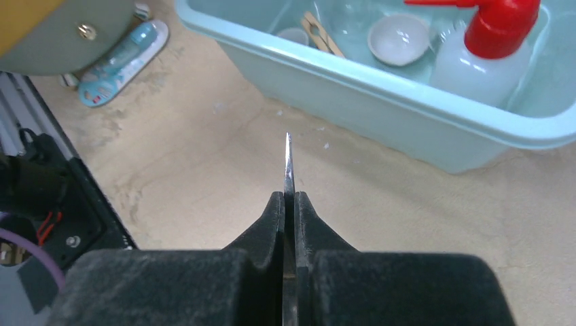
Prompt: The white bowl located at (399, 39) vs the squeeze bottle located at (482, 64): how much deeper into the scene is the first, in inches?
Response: 5.4

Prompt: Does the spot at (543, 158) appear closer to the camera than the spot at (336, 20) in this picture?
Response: yes

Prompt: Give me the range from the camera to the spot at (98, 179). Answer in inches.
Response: 15.0

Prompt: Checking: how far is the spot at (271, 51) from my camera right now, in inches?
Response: 8.5

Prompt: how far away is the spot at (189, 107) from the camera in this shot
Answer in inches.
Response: 15.2

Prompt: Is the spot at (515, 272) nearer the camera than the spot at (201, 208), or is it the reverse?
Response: spot at (515, 272)

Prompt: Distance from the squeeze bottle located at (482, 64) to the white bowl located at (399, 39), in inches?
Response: 6.2

